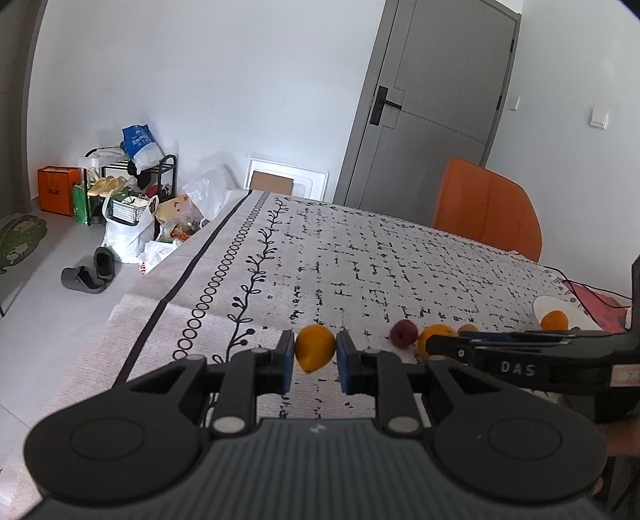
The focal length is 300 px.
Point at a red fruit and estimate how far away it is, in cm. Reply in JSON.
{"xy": [403, 335], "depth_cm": 24.2}
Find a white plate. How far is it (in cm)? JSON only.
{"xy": [543, 304], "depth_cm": 31.5}
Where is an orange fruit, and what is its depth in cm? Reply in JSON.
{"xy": [314, 342], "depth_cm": 13.5}
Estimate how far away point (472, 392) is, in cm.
7.6
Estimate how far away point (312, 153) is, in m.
1.629
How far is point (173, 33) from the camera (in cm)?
119.5
